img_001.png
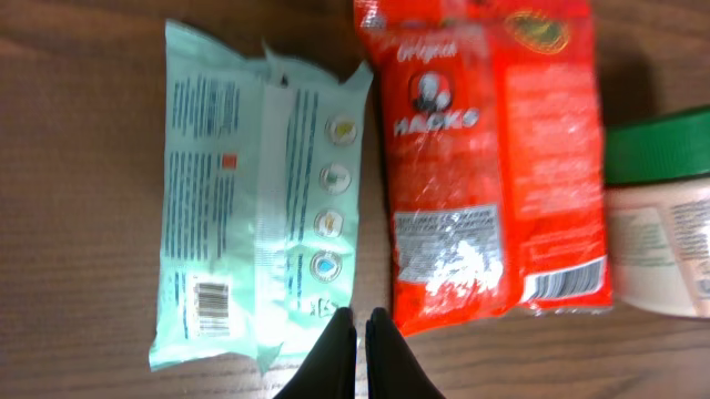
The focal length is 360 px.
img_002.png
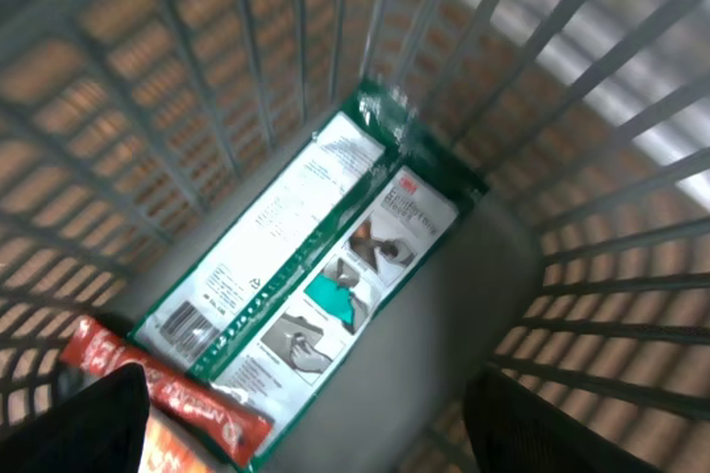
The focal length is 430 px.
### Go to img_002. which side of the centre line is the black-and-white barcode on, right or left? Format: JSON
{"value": "left"}

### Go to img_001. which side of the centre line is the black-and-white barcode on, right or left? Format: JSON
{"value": "right"}

